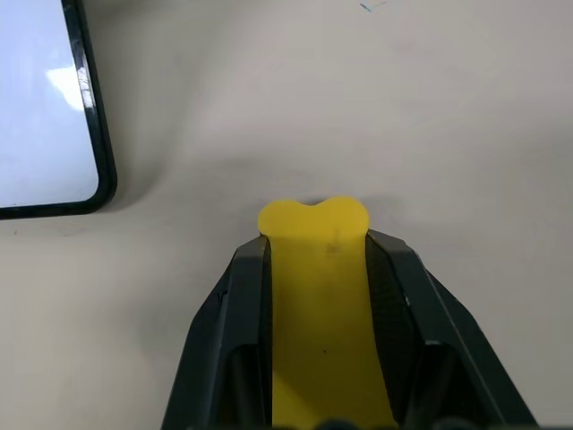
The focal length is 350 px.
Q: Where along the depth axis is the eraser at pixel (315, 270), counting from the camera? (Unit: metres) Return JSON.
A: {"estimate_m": 0.092}
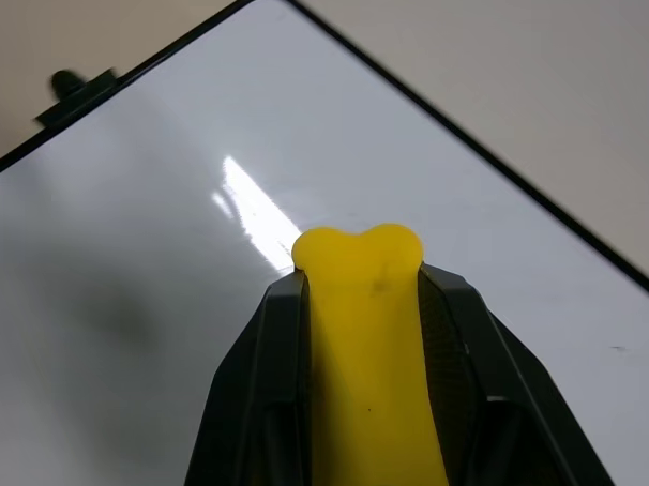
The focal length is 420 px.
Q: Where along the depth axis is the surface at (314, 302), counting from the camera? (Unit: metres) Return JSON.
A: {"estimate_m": 0.097}
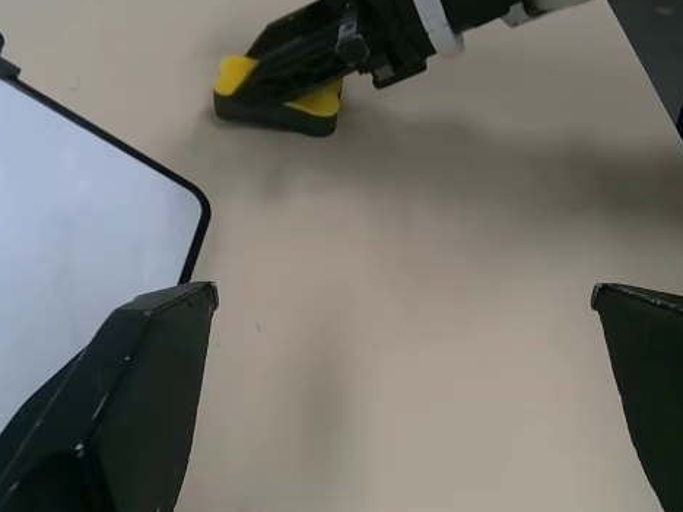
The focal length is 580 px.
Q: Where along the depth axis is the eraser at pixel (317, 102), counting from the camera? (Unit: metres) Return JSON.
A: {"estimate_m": 0.312}
